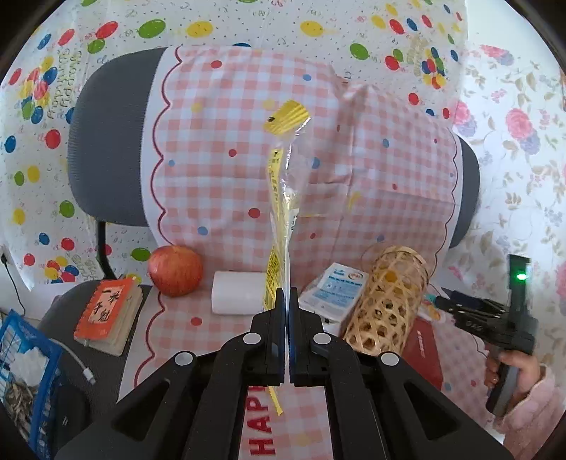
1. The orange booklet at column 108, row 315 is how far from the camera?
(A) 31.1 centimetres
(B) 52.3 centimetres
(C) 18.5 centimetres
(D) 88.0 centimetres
C
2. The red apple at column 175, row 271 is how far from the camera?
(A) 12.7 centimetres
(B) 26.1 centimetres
B
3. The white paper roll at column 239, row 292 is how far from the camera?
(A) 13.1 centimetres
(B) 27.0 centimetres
B
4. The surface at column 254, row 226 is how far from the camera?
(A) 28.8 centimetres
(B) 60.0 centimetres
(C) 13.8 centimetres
A
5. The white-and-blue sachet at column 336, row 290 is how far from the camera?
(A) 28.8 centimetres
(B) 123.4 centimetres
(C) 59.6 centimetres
A
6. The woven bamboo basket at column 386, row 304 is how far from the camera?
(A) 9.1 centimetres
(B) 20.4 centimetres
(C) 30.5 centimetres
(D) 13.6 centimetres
B
